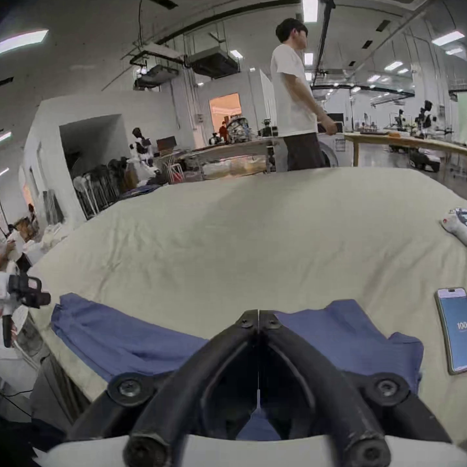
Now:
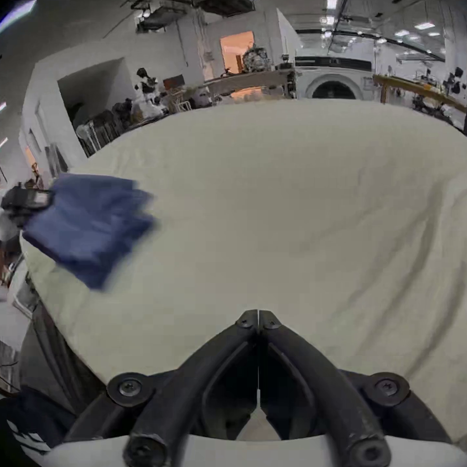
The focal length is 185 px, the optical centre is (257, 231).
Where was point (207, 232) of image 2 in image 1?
[187, 327]
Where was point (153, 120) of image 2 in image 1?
[145, 192]
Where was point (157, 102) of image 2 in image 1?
[150, 164]
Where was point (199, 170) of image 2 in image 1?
[182, 268]
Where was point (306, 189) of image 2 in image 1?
[260, 291]
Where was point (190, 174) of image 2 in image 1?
[175, 271]
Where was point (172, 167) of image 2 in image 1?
[161, 260]
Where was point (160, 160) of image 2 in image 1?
[151, 248]
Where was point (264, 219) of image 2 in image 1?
[227, 319]
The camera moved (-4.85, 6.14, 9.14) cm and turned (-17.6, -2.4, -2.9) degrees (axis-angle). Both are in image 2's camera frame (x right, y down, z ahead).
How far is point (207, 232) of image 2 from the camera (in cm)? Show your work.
Match in image 1: (187, 327)
Lens distortion: too large to triangulate
Depth by eye ~ 20.9 cm
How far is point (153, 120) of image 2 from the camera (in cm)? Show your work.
Match in image 1: (145, 192)
Lens distortion: too large to triangulate
Depth by eye ~ 91.0 cm
